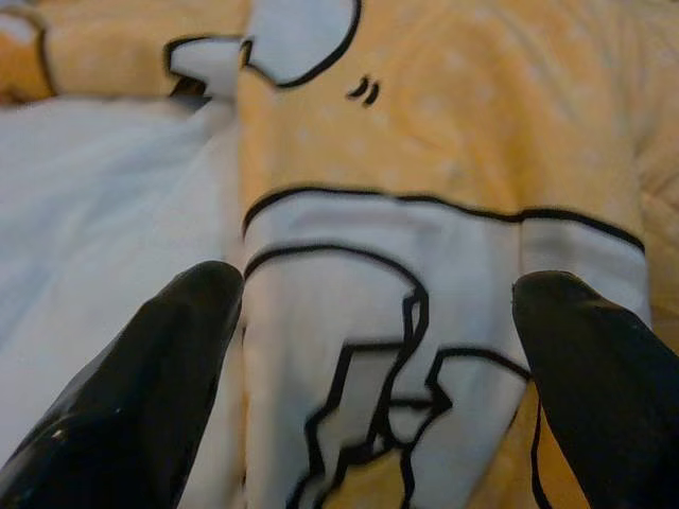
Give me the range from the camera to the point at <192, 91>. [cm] 27 cm or so.
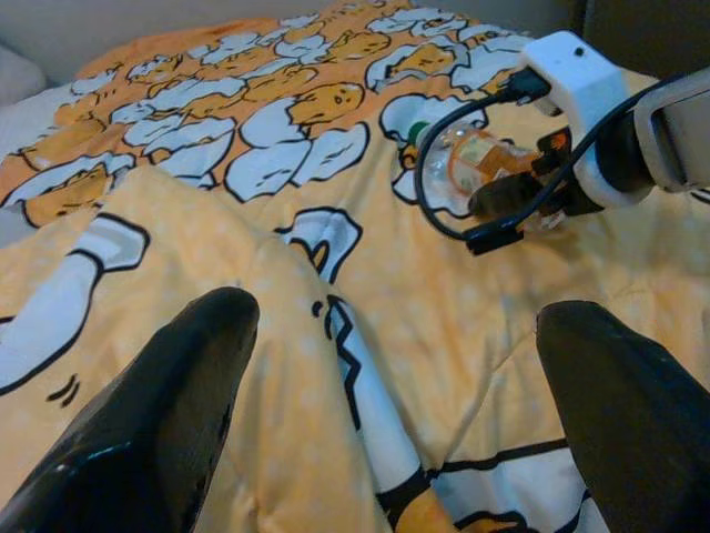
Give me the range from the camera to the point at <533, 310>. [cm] 30 cm or so.
